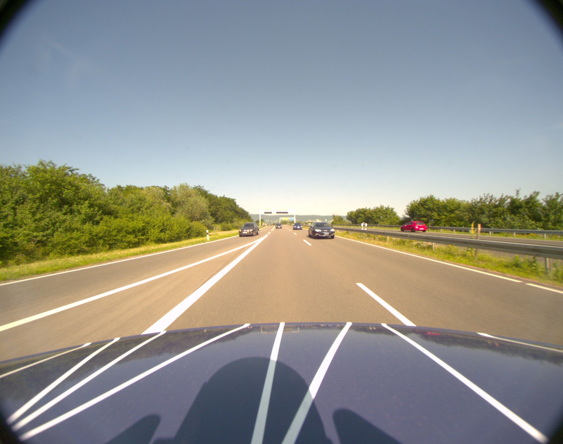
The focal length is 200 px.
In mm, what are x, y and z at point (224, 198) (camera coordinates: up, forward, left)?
(9820, 74917, 22032)

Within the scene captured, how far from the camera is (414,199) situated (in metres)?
38.4

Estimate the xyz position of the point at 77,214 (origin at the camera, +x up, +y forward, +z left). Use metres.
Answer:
(0.74, 14.53, 15.09)

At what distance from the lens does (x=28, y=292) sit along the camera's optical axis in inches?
222

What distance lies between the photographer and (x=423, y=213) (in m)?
33.6

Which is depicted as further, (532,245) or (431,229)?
(431,229)

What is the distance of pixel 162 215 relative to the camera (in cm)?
2138

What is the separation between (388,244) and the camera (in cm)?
1267

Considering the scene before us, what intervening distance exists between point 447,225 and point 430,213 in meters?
4.54

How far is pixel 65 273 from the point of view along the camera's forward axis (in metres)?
8.09

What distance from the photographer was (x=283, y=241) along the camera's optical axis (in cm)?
1718

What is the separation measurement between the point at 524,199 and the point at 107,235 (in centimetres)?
4073

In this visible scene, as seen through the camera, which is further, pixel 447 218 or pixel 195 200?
pixel 195 200

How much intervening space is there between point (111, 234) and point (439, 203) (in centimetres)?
4147

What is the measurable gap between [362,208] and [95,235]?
191 feet

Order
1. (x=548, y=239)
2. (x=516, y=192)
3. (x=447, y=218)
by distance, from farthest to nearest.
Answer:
(x=447, y=218)
(x=516, y=192)
(x=548, y=239)

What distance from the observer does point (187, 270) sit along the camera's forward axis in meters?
7.35

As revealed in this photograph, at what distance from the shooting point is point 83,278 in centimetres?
696

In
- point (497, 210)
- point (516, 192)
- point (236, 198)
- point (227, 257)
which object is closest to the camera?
point (227, 257)

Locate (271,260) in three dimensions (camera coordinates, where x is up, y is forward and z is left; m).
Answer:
(-1.59, 8.72, 0.47)

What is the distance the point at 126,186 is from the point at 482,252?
2402 inches

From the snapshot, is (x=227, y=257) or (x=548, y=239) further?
(x=548, y=239)

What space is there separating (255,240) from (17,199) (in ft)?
48.6
